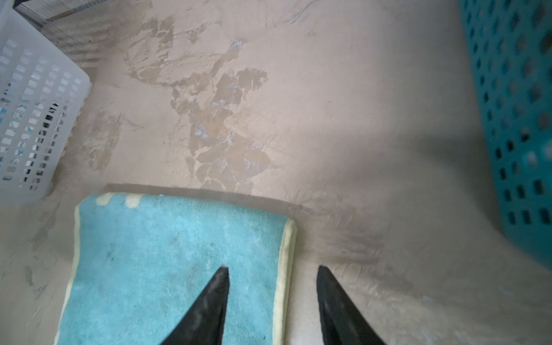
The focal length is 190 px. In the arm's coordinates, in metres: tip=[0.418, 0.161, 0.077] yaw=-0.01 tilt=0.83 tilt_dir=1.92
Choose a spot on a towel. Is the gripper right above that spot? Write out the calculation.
Towel: pixel (166, 253)
Spot straight below the gripper: (300, 262)
Error right in the picture ≈ -0.129 m
Error up in the picture ≈ 0.004 m
Picture right, in the arm's axes = (cos(yaw), sin(yaw)) = (cos(-0.01), sin(-0.01)) = (1.000, -0.010)
Picture up, in the arm's axes = (-sin(yaw), cos(yaw)) = (0.010, 1.000)
Move = error right × picture right + error up × picture up = -0.129 × (1.000, -0.010) + 0.004 × (0.010, 1.000) = (-0.129, 0.005) m
Target = tip + move = (0.418, 0.161) + (-0.129, 0.005) = (0.289, 0.166) m
Distance to move = √((-0.129)² + 0.005²) = 0.129 m
Lined up (within 0.02 m)? 0.129 ≥ 0.02, so no
